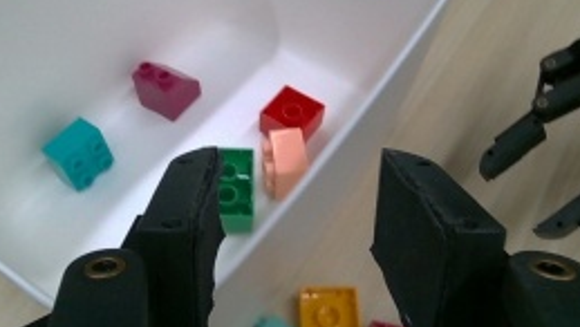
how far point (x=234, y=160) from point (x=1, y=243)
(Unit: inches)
I'd say 5.5 in.
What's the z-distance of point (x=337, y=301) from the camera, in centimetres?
Looks like 27.1 cm.
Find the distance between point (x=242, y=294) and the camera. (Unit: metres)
Estimated at 0.171 m.
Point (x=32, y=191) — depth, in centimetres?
Looks like 28.8 cm.
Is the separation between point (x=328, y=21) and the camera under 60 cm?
yep
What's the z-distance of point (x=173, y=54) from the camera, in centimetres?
35.8 cm from the camera.
